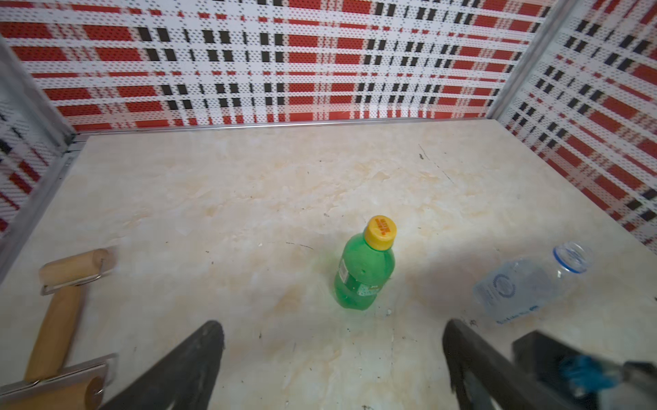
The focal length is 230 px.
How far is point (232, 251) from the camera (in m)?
0.361
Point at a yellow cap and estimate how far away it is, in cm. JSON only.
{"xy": [381, 232], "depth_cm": 22.0}
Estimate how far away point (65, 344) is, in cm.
25.5
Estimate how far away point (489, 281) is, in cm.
31.7
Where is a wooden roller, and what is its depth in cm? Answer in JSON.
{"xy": [60, 319], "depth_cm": 26.0}
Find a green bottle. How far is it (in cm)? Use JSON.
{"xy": [364, 273], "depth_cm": 24.8}
